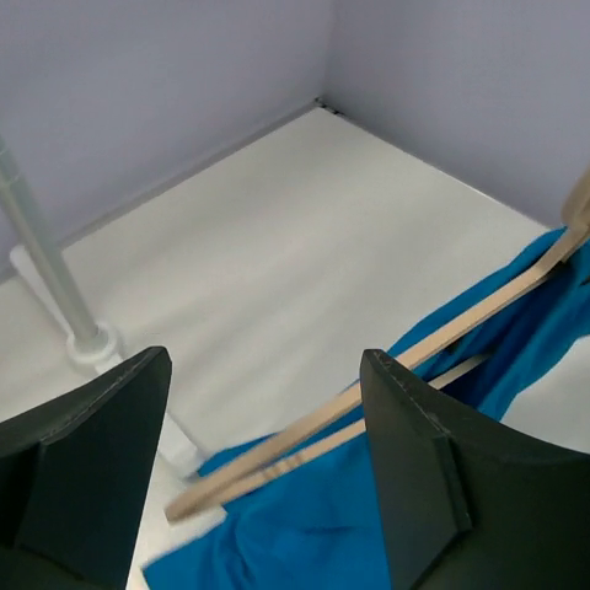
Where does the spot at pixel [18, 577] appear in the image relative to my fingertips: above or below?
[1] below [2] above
1
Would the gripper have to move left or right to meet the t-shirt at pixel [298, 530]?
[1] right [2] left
1
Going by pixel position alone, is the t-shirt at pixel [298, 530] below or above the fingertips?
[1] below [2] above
1
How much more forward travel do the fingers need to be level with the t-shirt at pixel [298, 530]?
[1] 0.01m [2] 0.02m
2
